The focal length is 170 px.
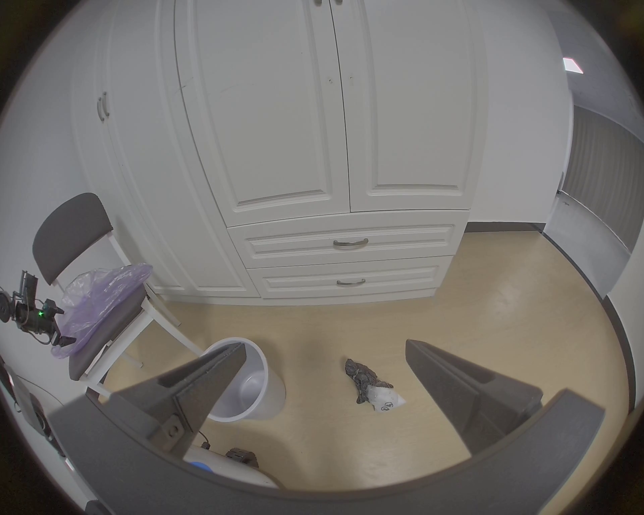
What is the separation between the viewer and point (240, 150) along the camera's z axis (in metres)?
0.378

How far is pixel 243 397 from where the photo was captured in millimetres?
485

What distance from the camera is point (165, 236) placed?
554 mm

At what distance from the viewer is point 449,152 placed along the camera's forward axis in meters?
0.348

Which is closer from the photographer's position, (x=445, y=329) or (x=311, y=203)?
(x=311, y=203)

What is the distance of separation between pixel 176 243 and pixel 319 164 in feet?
2.071

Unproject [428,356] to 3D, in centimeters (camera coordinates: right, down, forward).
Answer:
(5.3, 4.8, 7.0)

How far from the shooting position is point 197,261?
24.87 inches

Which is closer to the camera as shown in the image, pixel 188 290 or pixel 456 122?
pixel 456 122

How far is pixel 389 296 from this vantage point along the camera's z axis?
2.370 ft

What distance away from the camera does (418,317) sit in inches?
26.24

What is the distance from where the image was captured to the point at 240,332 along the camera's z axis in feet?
2.330

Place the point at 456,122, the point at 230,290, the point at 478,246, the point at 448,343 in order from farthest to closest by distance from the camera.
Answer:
the point at 478,246 → the point at 230,290 → the point at 448,343 → the point at 456,122

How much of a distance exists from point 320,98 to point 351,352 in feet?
2.552

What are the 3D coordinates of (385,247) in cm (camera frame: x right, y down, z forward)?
(21.4, -3.3, 55.1)

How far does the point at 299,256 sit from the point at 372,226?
26.0 centimetres

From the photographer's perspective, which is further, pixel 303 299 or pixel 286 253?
pixel 303 299

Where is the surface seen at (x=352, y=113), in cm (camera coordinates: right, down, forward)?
(7.0, -32.7, 32.2)

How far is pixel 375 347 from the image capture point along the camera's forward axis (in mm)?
600

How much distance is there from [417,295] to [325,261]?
45.9 cm

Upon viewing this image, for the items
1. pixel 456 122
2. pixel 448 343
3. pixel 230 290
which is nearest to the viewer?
pixel 456 122

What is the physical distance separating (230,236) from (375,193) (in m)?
0.476

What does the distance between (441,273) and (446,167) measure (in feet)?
1.366
